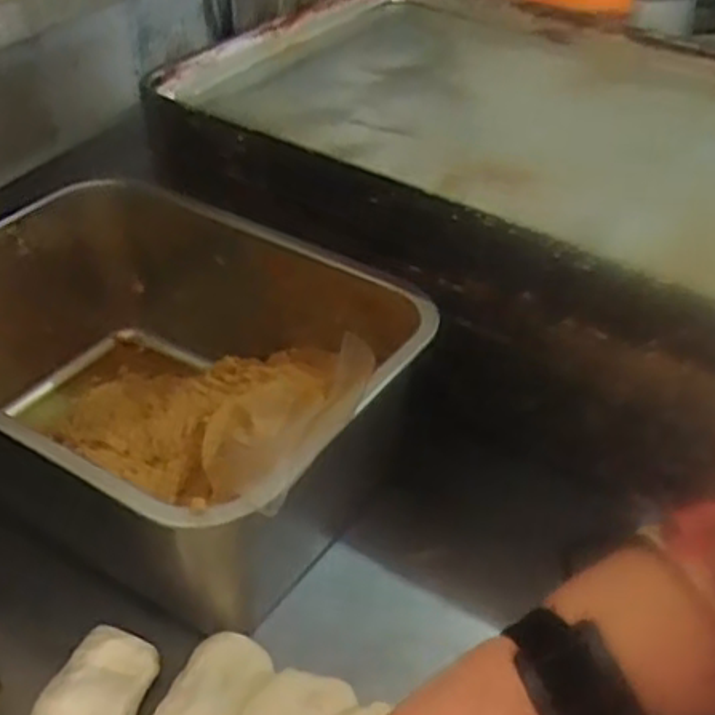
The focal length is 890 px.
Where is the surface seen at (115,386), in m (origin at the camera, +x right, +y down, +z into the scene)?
(-0.202, 0.025, 0.756)

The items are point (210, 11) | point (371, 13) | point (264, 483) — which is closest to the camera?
point (264, 483)

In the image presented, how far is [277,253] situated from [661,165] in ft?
1.11

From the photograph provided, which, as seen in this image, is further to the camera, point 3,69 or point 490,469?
point 3,69

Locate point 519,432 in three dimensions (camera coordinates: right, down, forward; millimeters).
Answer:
(130, 60, 711)

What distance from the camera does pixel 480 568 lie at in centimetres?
74.4

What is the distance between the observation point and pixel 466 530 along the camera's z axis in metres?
0.74

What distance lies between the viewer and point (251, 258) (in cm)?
69.3

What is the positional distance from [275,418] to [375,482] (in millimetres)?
179

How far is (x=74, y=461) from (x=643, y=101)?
674mm

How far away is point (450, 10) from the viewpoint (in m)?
0.99

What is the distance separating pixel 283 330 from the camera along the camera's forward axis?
0.73 metres

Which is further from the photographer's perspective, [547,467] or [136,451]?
[547,467]

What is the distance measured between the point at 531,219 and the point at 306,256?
0.663ft

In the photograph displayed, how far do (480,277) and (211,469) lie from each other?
230 mm

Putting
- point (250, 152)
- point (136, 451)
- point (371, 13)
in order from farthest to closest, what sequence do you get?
1. point (371, 13)
2. point (250, 152)
3. point (136, 451)

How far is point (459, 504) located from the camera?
73.6cm

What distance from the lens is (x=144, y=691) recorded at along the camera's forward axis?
0.54 meters

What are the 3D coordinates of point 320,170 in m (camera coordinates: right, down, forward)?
(-0.027, -0.137, 0.667)

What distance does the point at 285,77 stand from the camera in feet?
2.76

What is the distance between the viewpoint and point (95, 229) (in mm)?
775

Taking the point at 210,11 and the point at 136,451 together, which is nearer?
the point at 136,451

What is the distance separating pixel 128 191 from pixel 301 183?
140 mm
